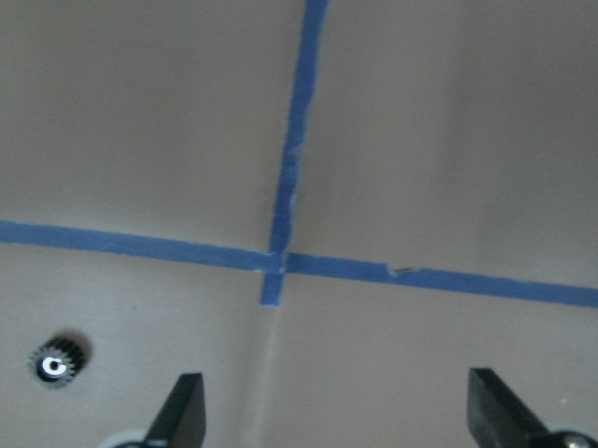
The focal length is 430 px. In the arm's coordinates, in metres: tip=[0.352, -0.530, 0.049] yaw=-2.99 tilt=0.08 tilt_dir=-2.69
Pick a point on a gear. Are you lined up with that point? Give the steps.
Gear: pixel (57, 361)
Where the gripper would land: (316, 330)
Offset right in the picture: about -0.125 m
Offset up in the picture: about -0.010 m
Picture right, in the arm's axes = (cos(yaw), sin(yaw)) = (cos(-2.99), sin(-2.99)) = (-0.989, -0.151)
Picture up, in the arm's axes = (-sin(yaw), cos(yaw)) = (0.151, -0.989)
Move = offset right * picture right + offset up * picture up = -0.125 * (-0.989, -0.151) + (-0.010) * (0.151, -0.989) = (0.122, 0.029) m
Goal = tip + move = (0.352, -0.530) + (0.122, 0.029) = (0.474, -0.501) m
Distance to move = sqrt(0.122^2 + 0.029^2) = 0.125 m
Lined up (within 0.02 m)? 0.125 >= 0.02, so no
